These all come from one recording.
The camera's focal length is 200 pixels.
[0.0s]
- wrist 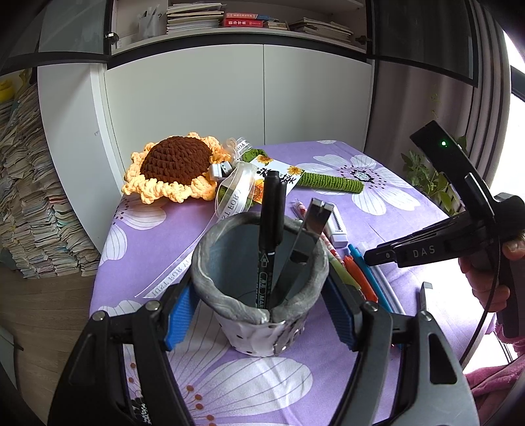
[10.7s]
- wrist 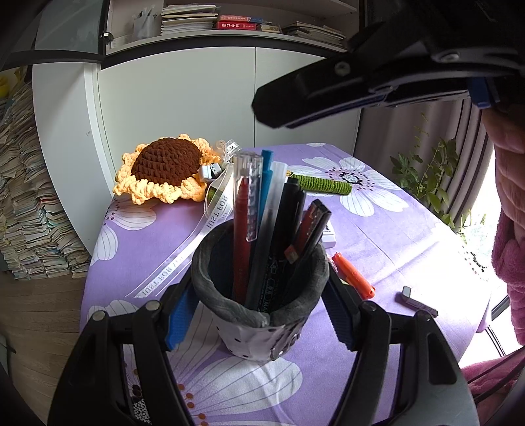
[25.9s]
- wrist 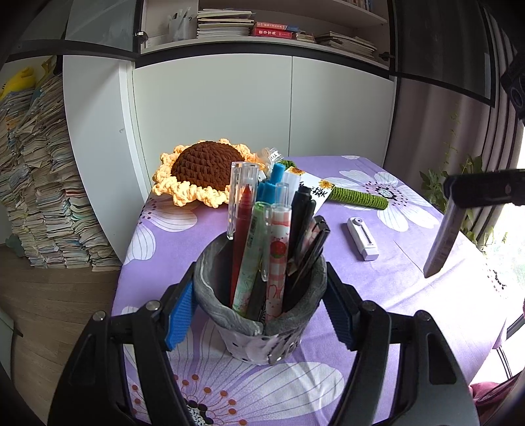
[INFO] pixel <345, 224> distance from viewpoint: 29.2 cm
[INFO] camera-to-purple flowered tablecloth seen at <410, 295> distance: 17.9 cm
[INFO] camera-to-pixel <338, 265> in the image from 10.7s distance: 21.3 cm
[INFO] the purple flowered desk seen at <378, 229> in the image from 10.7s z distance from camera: 27.2 cm
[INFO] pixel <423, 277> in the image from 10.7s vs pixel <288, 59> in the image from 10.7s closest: pixel <423, 277> in the image from 10.7s
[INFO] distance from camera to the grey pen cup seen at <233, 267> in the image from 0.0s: 12.8 cm
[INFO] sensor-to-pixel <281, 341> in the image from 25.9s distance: 8.5 cm
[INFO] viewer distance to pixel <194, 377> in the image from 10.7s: 11.6 cm
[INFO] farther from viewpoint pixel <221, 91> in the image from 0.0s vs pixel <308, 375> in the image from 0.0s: pixel <221, 91> in the image from 0.0s
